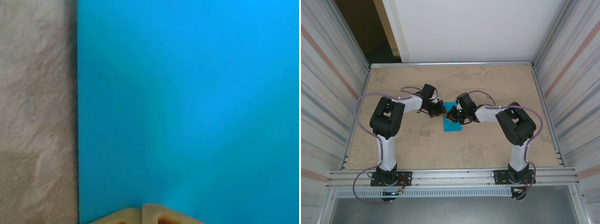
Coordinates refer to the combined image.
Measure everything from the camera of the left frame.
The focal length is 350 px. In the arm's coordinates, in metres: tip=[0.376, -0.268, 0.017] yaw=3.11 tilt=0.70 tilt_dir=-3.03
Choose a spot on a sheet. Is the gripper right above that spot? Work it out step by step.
Sheet: at (202, 41)
Going straight down, the gripper lands at: (138, 220)
Offset right in the image ≈ 0.018 m
Offset up in the image ≈ 0.047 m
Image right, in the arm's axes = (cos(yaw), sin(yaw)) = (cos(3.11), sin(3.11)) = (-1.000, 0.032)
Image up, in the arm's axes = (-sin(yaw), cos(yaw)) = (-0.032, -1.000)
Move = offset right · image right + offset up · image up = 0.018 · (-1.000, 0.032) + 0.047 · (-0.032, -1.000) = (-0.020, -0.046) m
New position = tip + move = (0.376, -0.268) + (-0.020, -0.046) = (0.356, -0.314) m
Distance to move = √((-0.020)² + (-0.046)²) = 0.050 m
Lined up (within 0.02 m)? 0.050 ≥ 0.02, so no
